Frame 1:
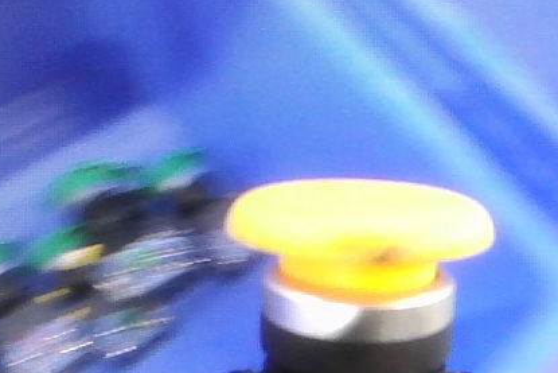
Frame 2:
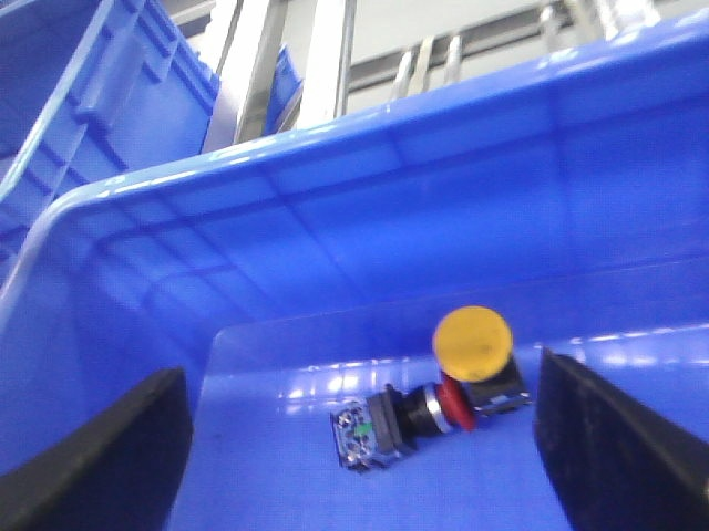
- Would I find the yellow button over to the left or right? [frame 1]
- Right.
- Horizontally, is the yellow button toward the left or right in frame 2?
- Right.
